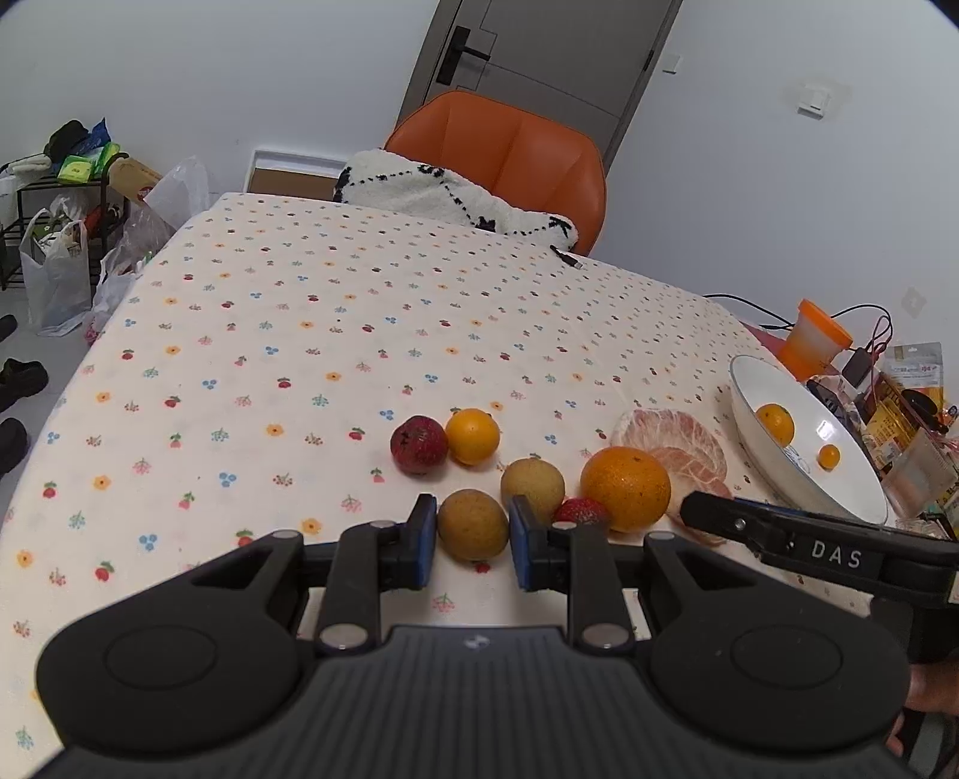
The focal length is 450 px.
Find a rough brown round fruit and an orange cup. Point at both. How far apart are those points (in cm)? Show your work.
Rough brown round fruit: at (471, 520), depth ≈ 15.1 cm
Orange cup: at (817, 339), depth ≈ 48.8 cm
Difference across the image ≈ 49.7 cm
Depth difference = 48.8 - 15.1 = 33.7 cm
Distance = sqrt(difference across the image^2 + depth difference^2) = sqrt(49.7^2 + 33.7^2) = 60.0 cm
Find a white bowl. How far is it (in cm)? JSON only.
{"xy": [847, 491], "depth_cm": 30.5}
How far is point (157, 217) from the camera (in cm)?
111.8
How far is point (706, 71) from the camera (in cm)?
110.6
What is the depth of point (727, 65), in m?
1.016
